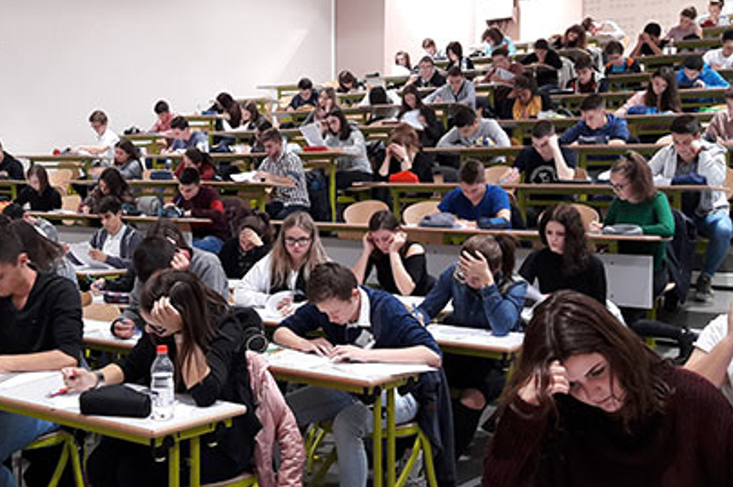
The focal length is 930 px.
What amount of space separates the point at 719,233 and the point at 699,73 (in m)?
3.74

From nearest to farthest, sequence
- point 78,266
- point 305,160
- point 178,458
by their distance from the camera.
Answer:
point 178,458
point 78,266
point 305,160

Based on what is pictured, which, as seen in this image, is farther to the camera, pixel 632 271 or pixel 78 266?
pixel 78 266

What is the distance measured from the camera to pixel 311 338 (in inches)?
156

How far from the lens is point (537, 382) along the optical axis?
1.95 metres

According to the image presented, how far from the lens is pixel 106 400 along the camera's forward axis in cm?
280

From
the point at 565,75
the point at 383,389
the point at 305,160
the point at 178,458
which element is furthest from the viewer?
the point at 565,75

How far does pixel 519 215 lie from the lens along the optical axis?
6.51 meters

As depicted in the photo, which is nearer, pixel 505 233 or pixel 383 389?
pixel 383 389

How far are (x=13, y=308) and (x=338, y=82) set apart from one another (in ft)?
41.3

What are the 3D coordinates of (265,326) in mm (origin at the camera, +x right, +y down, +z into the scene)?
(-477, 391, 4380)

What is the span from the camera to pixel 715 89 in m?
8.62

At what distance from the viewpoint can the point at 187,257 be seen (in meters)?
4.69

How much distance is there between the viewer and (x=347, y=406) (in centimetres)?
362

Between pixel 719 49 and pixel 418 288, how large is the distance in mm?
7283

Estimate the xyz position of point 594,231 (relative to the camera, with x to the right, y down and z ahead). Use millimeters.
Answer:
(1392, -72, 5719)

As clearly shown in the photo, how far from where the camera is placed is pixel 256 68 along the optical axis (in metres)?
16.4

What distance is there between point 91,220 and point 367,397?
5871 mm

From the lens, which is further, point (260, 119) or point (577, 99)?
point (260, 119)

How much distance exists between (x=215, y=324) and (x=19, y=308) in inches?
37.0

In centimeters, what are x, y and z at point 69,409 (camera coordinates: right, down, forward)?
(-93, 52, 288)

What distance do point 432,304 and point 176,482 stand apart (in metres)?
1.90

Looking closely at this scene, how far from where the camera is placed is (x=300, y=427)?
12.2 ft
